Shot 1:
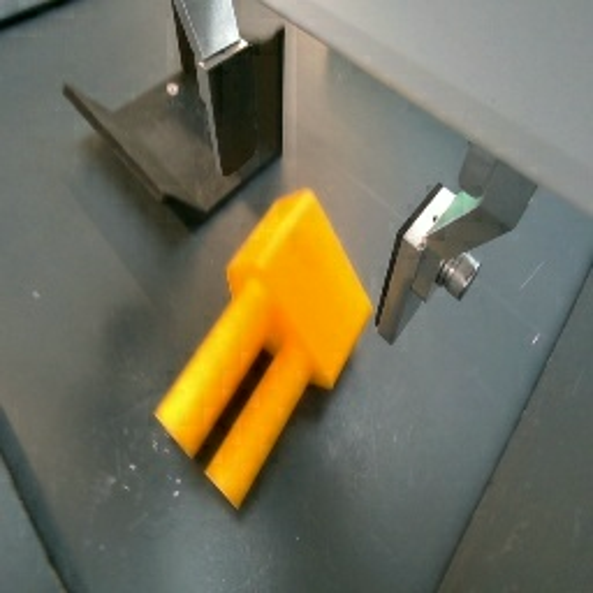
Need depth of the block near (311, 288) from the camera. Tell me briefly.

Around 16.9 centimetres.

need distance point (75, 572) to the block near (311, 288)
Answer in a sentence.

It comes to 14.3 centimetres.

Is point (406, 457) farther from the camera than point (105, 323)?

Nope.

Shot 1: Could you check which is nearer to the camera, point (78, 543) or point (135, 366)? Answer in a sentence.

Point (78, 543) is nearer.

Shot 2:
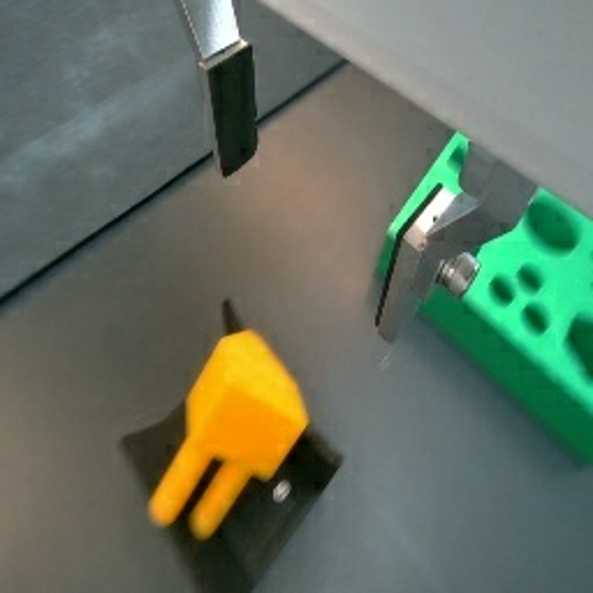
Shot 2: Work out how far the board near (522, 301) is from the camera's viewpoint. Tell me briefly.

Approximately 31.7 centimetres.

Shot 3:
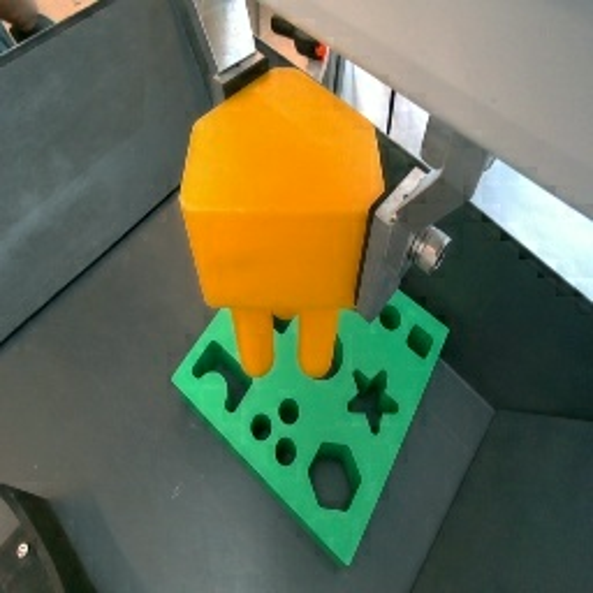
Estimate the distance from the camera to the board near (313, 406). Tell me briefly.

Depth: 38.8 centimetres.

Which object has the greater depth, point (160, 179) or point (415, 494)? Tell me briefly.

point (160, 179)

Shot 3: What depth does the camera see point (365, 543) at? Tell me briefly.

Maybe 38.3 centimetres.

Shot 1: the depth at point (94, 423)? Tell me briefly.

Approximately 18.9 centimetres.

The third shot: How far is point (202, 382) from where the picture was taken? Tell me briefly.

About 39.5 centimetres from the camera.

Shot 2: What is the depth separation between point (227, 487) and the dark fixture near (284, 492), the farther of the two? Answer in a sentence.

That's about 3.8 centimetres.

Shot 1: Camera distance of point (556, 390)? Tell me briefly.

Close to 18.8 centimetres.

